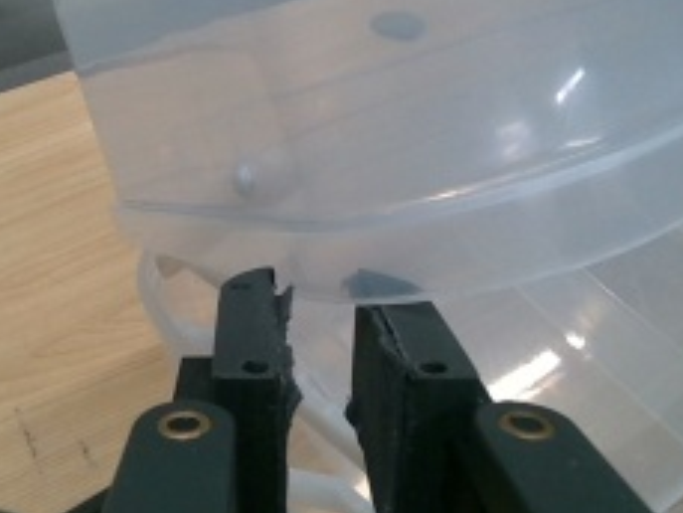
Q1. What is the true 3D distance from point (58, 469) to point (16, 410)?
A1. approx. 39 mm

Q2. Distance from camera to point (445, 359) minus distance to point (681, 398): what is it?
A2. approx. -255 mm

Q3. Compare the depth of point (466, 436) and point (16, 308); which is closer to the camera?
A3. point (466, 436)

